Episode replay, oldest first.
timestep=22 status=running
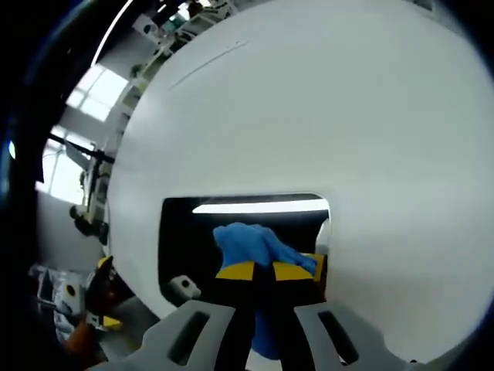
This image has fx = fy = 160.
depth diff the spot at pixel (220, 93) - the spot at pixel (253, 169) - 7.0 centimetres.
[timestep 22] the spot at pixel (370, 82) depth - 12.5 centimetres.
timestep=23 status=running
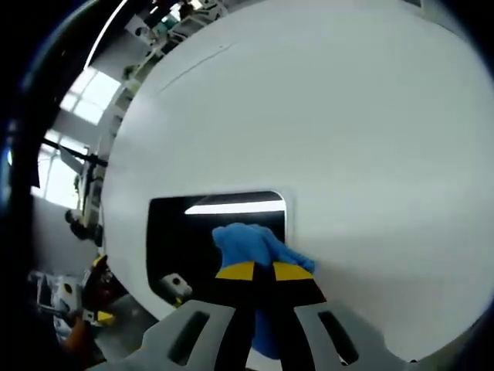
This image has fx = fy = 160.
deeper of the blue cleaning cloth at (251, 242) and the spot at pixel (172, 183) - The spot at pixel (172, 183).
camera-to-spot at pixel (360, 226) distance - 11.0 centimetres.
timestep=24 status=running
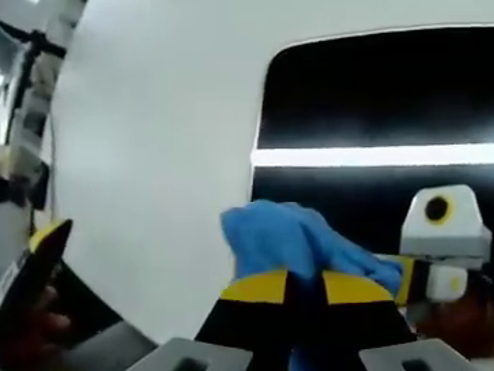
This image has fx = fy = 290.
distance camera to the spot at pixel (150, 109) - 25.0 centimetres.
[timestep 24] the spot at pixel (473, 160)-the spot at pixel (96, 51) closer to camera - The spot at pixel (473, 160).
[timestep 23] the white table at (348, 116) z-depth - 13.3 centimetres.
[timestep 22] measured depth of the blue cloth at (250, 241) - 11.4 centimetres.
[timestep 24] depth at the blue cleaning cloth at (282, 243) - 11.8 centimetres.
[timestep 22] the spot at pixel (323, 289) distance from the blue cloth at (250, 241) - 7.3 centimetres.
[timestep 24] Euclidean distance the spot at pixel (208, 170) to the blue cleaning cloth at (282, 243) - 9.3 centimetres.
